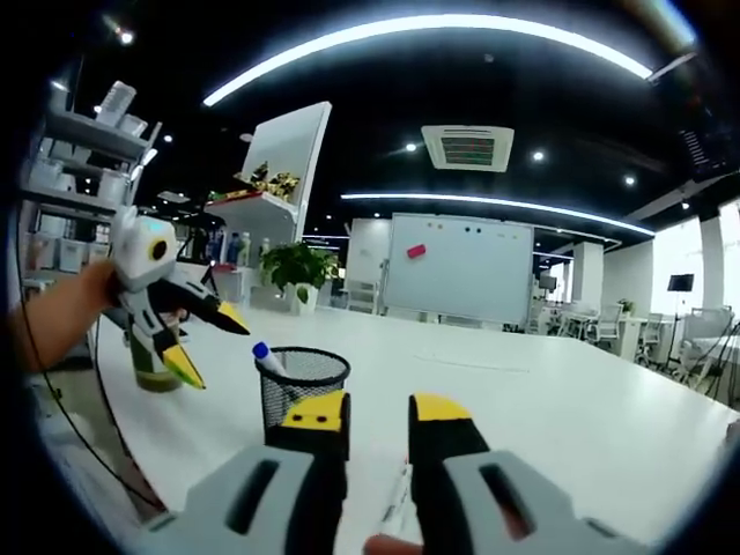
what is distance of the spot at pixel [382, 450] to the camera
Answer:
21.1 cm
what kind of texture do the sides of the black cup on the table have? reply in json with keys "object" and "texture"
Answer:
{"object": "black cup", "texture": "mesh"}
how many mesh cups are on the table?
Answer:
just one
Who is nearer to the camera, the spot at pixel [372, 400] or the spot at pixel [368, 287]?
Answer:
the spot at pixel [372, 400]
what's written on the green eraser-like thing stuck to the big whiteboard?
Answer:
the thing stuck to the whiteboard is actually red, not green, and no writing can be made out on it.
